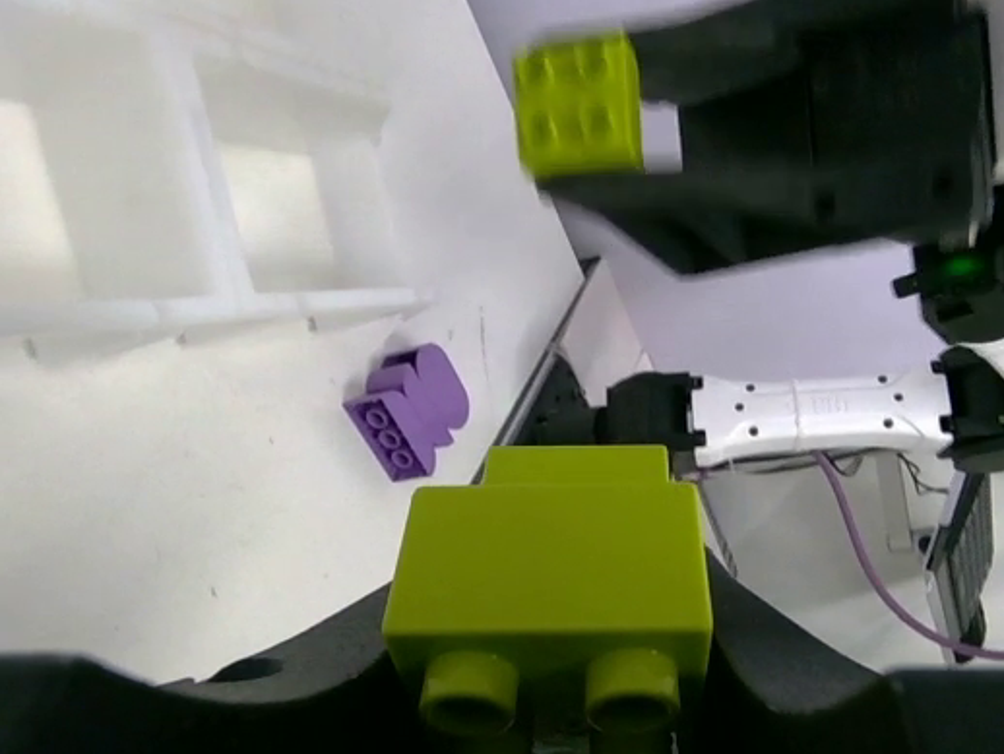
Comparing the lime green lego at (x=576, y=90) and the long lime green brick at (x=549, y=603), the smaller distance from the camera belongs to the long lime green brick.
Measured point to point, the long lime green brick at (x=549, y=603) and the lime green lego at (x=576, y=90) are 6 inches apart.
